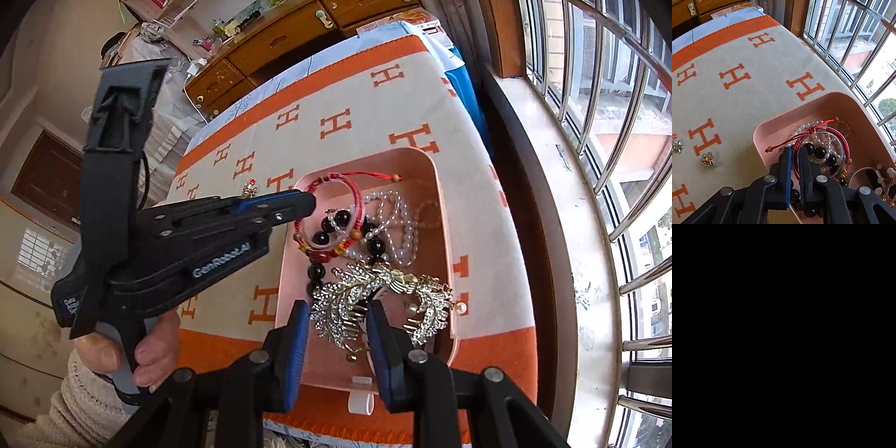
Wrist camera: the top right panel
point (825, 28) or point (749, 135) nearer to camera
point (749, 135)

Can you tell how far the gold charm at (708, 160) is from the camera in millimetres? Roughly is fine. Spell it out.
one hundred forty-nine millimetres

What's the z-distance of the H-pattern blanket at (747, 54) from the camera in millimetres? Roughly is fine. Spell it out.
two hundred forty-six millimetres

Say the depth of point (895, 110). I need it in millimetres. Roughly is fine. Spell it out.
four hundred thirty-three millimetres

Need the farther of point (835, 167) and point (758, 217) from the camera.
point (835, 167)

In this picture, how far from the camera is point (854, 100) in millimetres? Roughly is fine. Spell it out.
one hundred fifty-three millimetres

